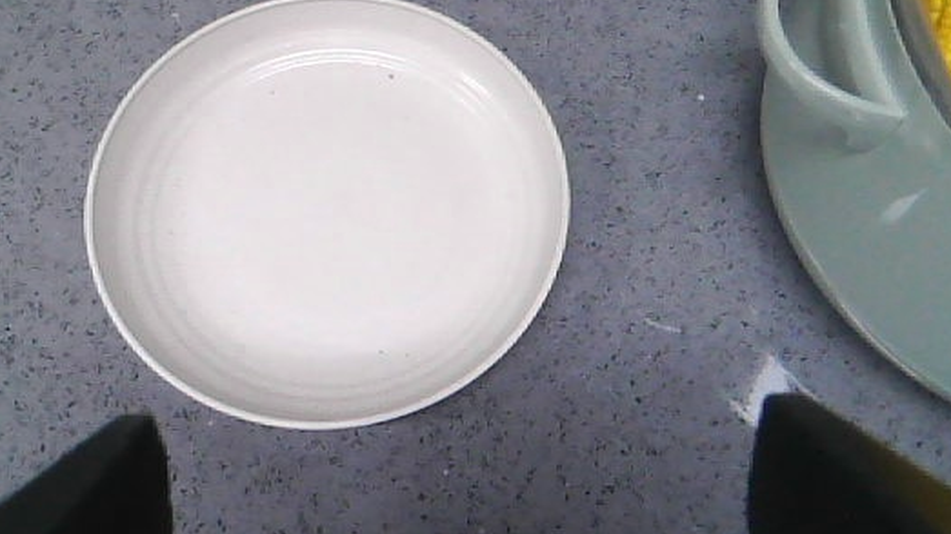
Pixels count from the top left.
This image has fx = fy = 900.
<question>sideways offset the cream plate located at (330, 198) vs gripper
A: 5.1 cm right B: 5.1 cm left</question>
<answer>B</answer>
<question>Can you see if the pot located at (917, 226) is left of the fingertips?
A: Yes B: No</question>
<answer>B</answer>
<question>How far forward, along the gripper's axis, is the cream plate located at (330, 198) from the tips of the jaws?
A: 48.9 cm B: 14.5 cm C: 26.6 cm</question>
<answer>C</answer>
